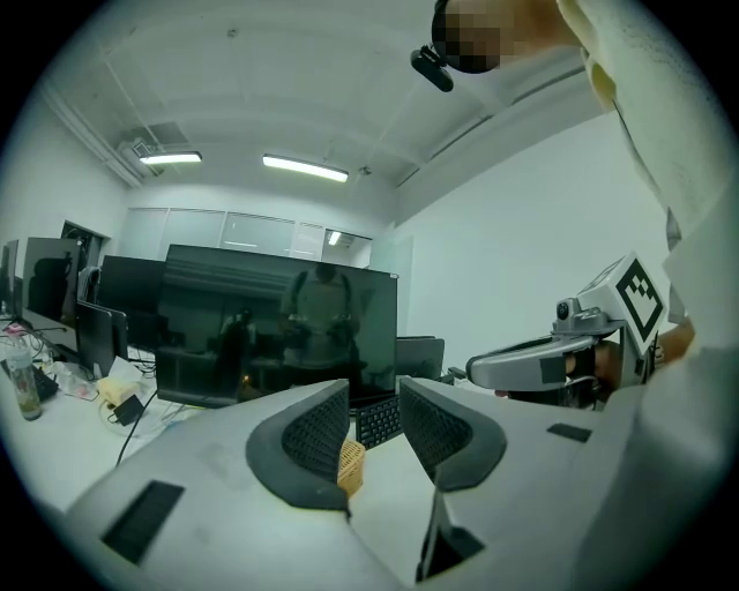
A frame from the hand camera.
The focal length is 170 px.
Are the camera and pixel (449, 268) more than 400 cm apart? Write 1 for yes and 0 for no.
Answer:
0
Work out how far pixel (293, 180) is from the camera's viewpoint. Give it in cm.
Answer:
249.9 cm.
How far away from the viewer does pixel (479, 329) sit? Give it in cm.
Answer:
135.3 cm.
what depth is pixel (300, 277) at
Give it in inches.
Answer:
15.5 in.
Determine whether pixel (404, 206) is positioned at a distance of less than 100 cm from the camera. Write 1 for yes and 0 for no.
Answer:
0
